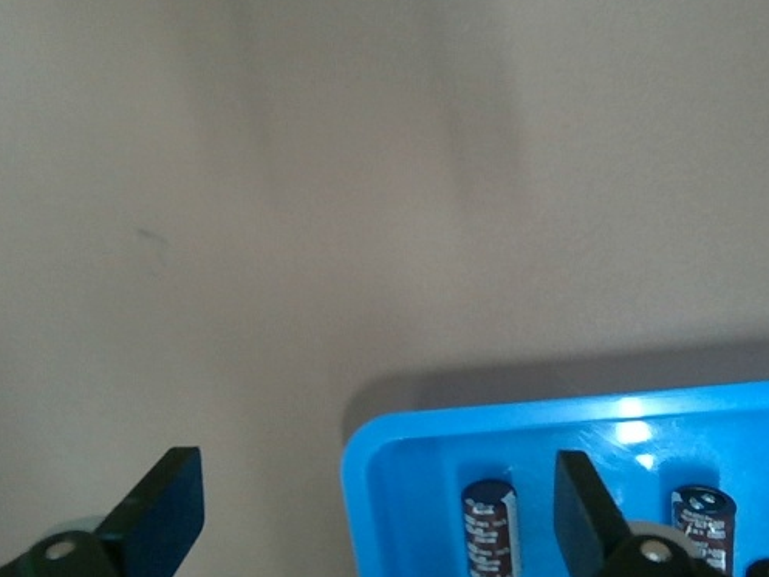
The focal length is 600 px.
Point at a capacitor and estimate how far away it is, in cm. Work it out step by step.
Position in the image: (489, 532)
Edge pixels: (464, 534), (517, 531)
Apparent size = sqrt((517 - 464)^2 + (534 - 531)^2) = 53 px
Physical size ≈ 2.7 cm
Distance from the camera = focal length * physical size / apparent size = 600 * 2.7 / 53 = 30.6 cm
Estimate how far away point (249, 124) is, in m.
0.32
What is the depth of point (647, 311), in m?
0.31
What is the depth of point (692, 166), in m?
0.29
